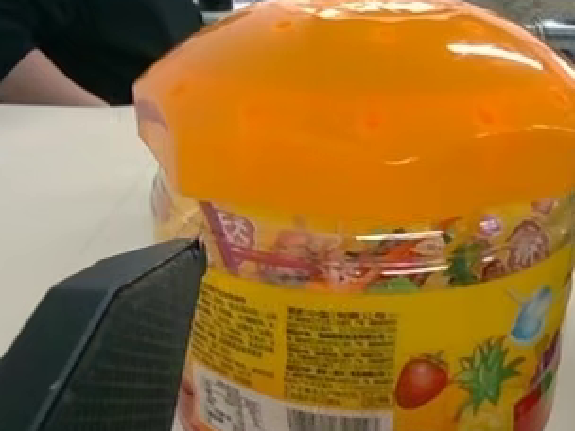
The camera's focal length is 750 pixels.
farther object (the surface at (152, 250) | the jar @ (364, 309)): the jar @ (364, 309)
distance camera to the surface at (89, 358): 7.0 cm
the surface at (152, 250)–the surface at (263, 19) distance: 9.6 cm
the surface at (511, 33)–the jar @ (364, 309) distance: 7.7 cm
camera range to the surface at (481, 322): 16.6 cm
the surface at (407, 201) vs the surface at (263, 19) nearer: the surface at (407, 201)
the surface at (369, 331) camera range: 16.3 cm
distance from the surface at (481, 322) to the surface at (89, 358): 11.5 cm
